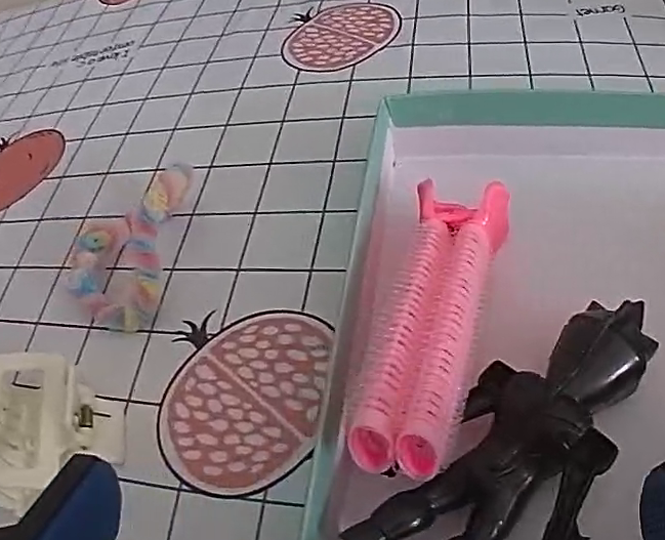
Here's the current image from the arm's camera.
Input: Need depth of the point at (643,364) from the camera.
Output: Approx. 15.7 centimetres
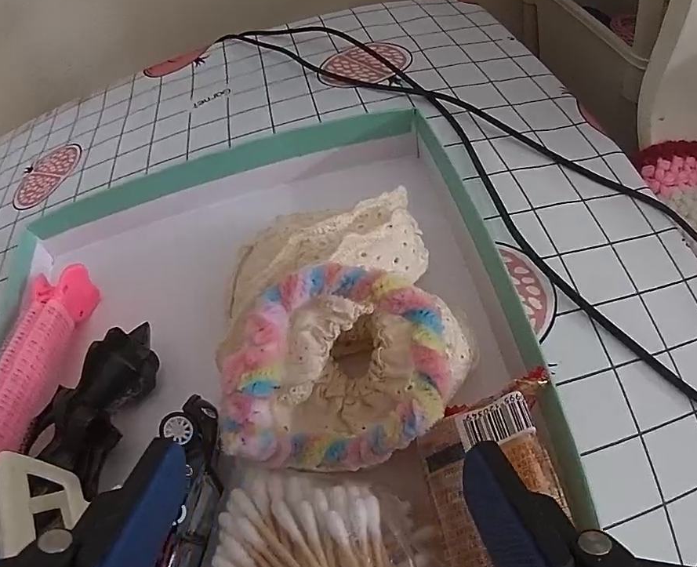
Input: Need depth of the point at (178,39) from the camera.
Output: Approx. 42.5 centimetres
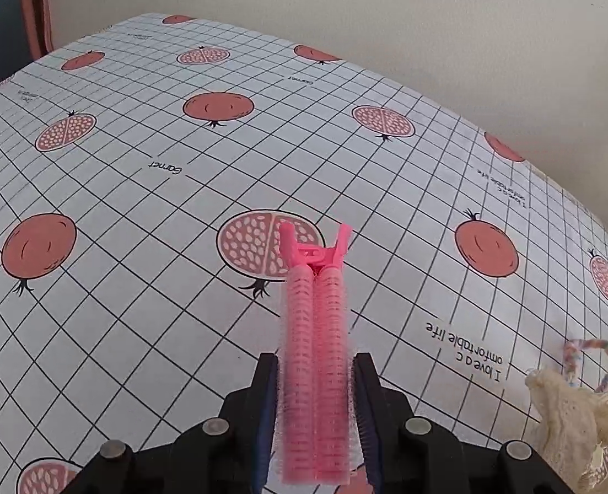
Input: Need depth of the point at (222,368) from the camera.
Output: Approx. 17.2 centimetres
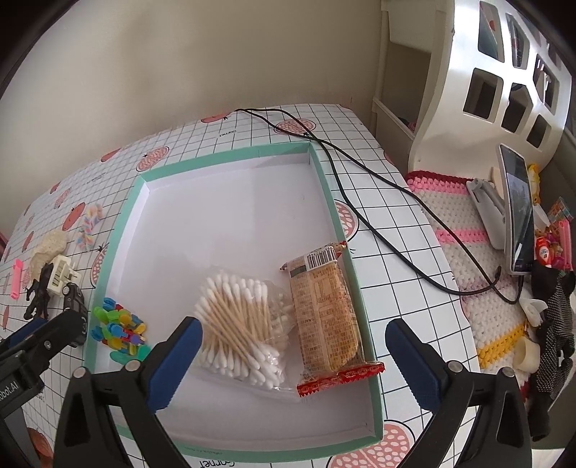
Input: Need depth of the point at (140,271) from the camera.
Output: Approx. 18.8 centimetres
